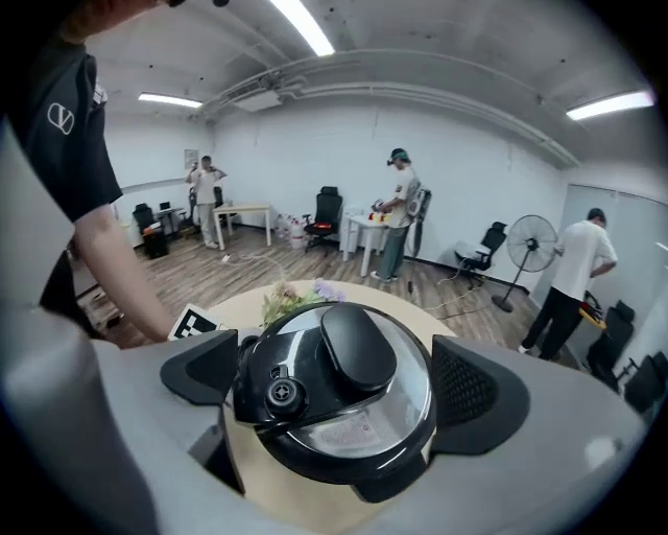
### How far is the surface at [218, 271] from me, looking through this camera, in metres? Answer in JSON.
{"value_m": 2.096}

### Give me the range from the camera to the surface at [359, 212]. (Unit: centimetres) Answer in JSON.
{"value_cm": 286.1}

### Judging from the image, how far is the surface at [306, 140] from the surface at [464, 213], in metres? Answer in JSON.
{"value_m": 3.341}

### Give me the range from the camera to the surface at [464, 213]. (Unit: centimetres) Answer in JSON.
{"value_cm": 226.2}

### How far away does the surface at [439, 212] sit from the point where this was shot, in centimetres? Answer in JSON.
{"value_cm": 243.5}

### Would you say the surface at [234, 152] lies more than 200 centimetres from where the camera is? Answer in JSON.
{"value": true}

